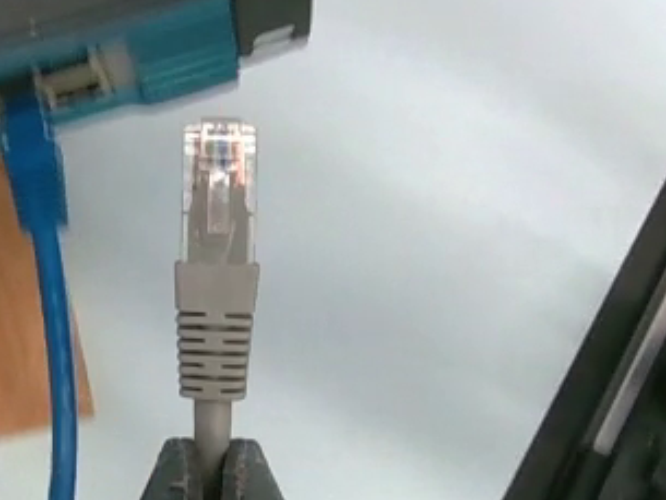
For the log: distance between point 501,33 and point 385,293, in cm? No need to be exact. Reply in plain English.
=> About 18 centimetres apart.
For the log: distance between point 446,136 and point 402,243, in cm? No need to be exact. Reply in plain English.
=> About 7 centimetres apart.
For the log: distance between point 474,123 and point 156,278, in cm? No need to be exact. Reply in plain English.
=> About 21 centimetres apart.
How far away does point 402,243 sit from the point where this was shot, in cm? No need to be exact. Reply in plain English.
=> Close to 51 centimetres.
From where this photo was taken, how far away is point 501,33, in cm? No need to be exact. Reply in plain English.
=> I'd say 55 centimetres.
